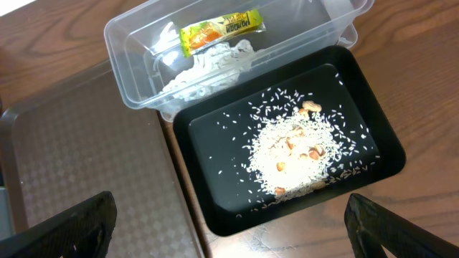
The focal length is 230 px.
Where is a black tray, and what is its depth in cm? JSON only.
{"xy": [324, 74], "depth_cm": 35.4}
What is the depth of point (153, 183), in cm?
37.5
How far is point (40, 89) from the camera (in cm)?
43.5
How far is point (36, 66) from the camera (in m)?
0.444
